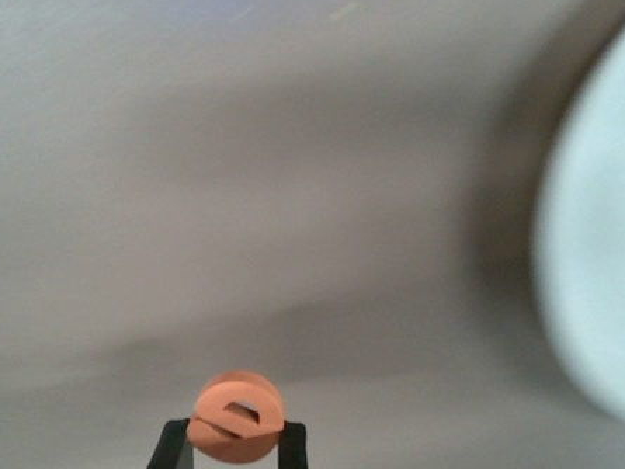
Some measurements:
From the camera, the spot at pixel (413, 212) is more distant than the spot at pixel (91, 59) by 0.03 m.
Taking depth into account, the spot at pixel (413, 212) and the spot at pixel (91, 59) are 0.12 m apart.
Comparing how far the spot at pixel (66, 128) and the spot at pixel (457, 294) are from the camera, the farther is the spot at pixel (457, 294).
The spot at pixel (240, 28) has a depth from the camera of 0.18 m.
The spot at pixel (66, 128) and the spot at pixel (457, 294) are 0.16 m apart.
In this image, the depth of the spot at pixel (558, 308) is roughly 0.20 m.
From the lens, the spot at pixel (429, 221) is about 0.21 m away.
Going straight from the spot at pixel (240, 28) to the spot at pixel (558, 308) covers 0.15 m.
